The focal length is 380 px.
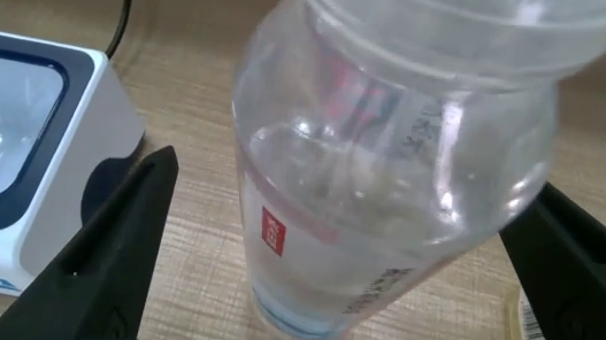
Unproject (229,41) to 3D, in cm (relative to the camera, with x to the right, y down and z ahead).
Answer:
(-5.4, -9.3, 27.1)

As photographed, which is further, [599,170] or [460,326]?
[599,170]

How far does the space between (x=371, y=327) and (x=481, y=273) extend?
68 millimetres

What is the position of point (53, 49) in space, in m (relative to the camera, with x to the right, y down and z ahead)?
(-0.110, -0.053, 0.161)

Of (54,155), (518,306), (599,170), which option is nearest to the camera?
(54,155)

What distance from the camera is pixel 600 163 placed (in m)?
0.250

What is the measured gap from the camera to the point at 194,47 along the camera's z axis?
0.866 feet

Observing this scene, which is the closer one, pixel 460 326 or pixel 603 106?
pixel 460 326

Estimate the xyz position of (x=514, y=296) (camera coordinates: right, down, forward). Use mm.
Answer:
(109, 66, 193)

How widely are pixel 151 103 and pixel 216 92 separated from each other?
0.042 metres

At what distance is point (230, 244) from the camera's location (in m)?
0.193

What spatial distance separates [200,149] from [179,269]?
72 millimetres

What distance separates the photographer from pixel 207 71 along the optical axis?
254 mm

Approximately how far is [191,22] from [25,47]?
5.37 inches

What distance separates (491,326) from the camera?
0.186 meters

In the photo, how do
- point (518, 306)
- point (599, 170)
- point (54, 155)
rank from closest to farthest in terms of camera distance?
point (54, 155), point (518, 306), point (599, 170)

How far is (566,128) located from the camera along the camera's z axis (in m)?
0.263

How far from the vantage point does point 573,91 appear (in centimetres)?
28.3

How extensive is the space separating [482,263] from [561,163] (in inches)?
3.96

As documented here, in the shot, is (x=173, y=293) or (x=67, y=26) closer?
(x=173, y=293)

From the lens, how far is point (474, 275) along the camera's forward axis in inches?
7.82

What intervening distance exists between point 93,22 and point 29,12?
48 millimetres

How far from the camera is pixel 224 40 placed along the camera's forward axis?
27.1 cm
